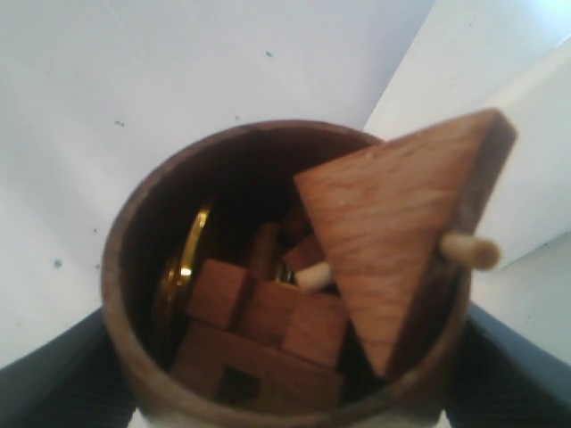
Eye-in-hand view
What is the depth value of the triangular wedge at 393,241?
That's 7.5 centimeters.
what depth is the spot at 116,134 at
That's 50.1 centimeters.
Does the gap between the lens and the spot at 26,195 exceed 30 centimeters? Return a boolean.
true
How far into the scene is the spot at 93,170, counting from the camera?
The camera is 49.5 centimeters from the spot at 93,170.
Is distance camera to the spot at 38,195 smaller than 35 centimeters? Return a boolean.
false
